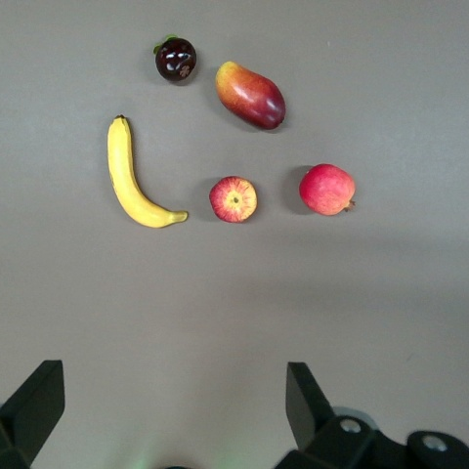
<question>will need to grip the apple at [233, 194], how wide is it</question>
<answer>70 millimetres</answer>
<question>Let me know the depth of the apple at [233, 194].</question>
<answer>563 millimetres</answer>
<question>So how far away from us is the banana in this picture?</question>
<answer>601 millimetres</answer>
